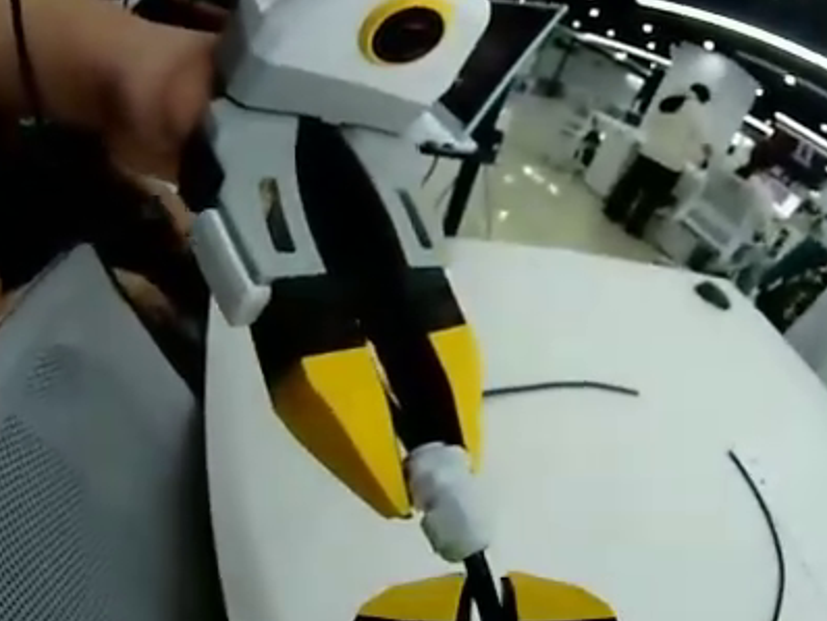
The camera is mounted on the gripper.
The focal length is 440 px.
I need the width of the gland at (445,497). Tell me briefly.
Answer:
To grasp the gland at (445,497), the gripper must open about 0.7 inches.
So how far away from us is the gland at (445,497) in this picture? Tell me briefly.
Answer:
The depth of the gland at (445,497) is 4.4 inches.
